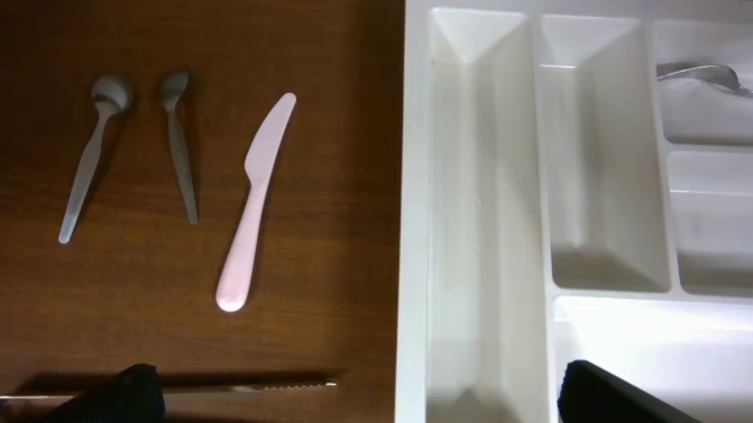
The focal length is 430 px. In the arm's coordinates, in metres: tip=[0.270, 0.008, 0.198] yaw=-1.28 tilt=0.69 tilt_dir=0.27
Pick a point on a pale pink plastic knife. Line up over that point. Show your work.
Pale pink plastic knife: at (234, 285)
Spot straight below the gripper: (356, 353)
Offset right in the picture ≈ -0.087 m
Offset up in the picture ≈ 0.046 m
Picture right, in the arm's axes = (cos(yaw), sin(yaw)) = (cos(-1.28), sin(-1.28)) = (0.287, -0.958)
Picture up, in the arm's axes = (-sin(yaw), cos(yaw)) = (0.958, 0.287)
Move = offset right * picture right + offset up * picture up = -0.087 * (0.287, -0.958) + 0.046 * (0.958, 0.287) = (0.019, 0.097) m
New position = tip + move = (0.270, 0.008) + (0.019, 0.097) = (0.289, 0.105) m
Length of the move = sqrt(0.019^2 + 0.097^2) = 0.099 m
Lined up already (within 0.02 m)? 0.099 >= 0.02, so no
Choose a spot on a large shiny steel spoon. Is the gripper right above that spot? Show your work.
Large shiny steel spoon: at (111, 93)
Spot straight below the gripper: (356, 353)
Offset right in the picture ≈ -0.191 m
Offset up in the picture ≈ 0.192 m
Picture right, in the arm's axes = (cos(yaw), sin(yaw)) = (cos(-1.28), sin(-1.28)) = (0.287, -0.958)
Picture up, in the arm's axes = (-sin(yaw), cos(yaw)) = (0.958, 0.287)
Move = offset right * picture right + offset up * picture up = -0.191 * (0.287, -0.958) + 0.192 * (0.958, 0.287) = (0.129, 0.238) m
New position = tip + move = (0.270, 0.008) + (0.129, 0.238) = (0.399, 0.246) m
Length of the move = sqrt(0.129^2 + 0.238^2) = 0.271 m
Lined up (within 0.02 m)? 0.271 >= 0.02, so no
